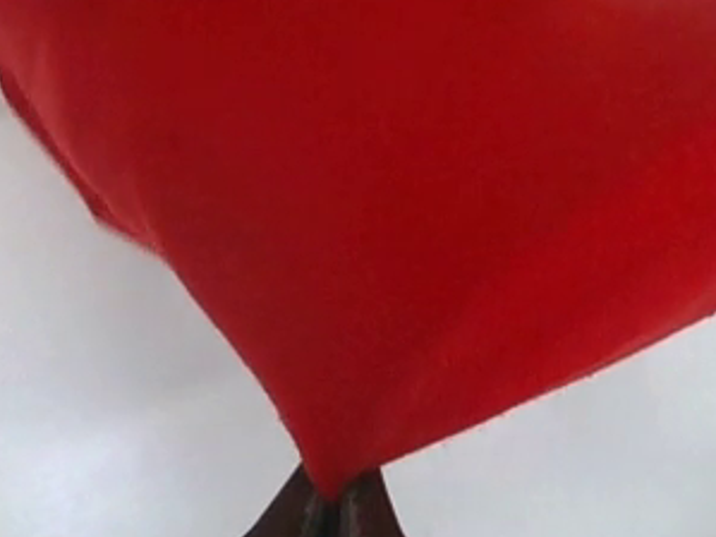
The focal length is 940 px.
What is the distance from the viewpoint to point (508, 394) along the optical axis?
5.83 inches

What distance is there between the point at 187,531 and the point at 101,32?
181 mm

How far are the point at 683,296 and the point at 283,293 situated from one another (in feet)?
0.23

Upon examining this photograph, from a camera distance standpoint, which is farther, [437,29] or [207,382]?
[207,382]

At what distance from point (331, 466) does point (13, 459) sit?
204 millimetres

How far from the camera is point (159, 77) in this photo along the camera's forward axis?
20.5 cm

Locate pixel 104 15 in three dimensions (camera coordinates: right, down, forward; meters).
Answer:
(-0.061, -0.060, 0.232)

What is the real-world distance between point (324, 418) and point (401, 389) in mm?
12

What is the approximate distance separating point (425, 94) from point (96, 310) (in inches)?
6.19

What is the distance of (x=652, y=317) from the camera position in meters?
0.16

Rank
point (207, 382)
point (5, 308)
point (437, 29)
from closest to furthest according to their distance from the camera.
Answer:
point (437, 29), point (5, 308), point (207, 382)

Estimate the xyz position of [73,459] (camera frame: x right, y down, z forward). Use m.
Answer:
(-0.094, 0.063, 0.308)

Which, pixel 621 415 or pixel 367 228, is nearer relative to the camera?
pixel 367 228

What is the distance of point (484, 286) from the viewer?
14.2cm

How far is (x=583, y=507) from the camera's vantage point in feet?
1.34

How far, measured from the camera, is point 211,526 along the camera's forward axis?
1.095ft

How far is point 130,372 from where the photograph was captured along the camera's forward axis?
0.31 metres

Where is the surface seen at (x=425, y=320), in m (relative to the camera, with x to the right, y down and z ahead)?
(0.010, 0.008, 0.138)

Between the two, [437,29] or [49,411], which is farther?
[49,411]

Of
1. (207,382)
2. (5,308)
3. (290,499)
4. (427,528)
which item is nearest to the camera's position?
(290,499)

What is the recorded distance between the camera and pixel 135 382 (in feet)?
1.02

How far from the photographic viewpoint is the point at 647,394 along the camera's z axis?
1.340ft

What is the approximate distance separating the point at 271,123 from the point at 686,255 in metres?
0.08
